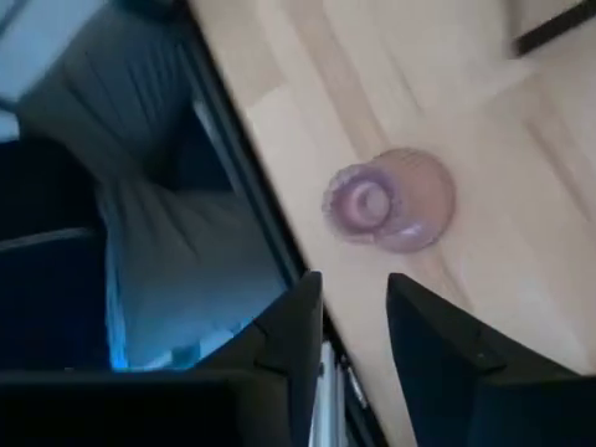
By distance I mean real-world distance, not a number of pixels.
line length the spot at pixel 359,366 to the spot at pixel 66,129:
638 millimetres
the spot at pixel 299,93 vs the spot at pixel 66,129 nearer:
The spot at pixel 299,93
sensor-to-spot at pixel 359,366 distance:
287 millimetres
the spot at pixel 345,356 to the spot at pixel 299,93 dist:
194 millimetres
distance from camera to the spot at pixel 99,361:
640 millimetres
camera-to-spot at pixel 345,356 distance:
291 millimetres
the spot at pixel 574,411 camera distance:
39 millimetres
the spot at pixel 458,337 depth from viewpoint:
69 millimetres
